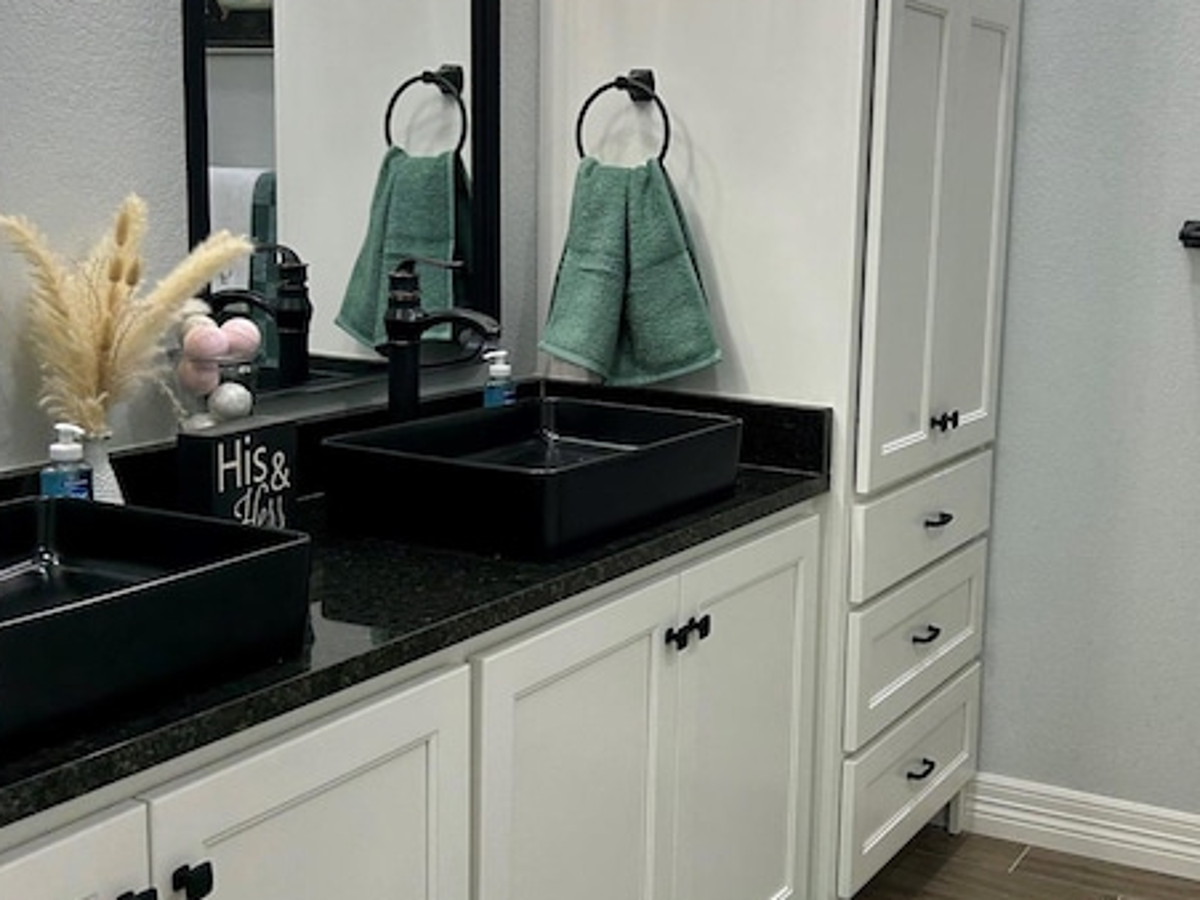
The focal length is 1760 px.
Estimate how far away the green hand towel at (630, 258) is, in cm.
274.8
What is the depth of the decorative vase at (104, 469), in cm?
186.2
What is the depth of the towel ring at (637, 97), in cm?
278.9
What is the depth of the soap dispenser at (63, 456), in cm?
182.9
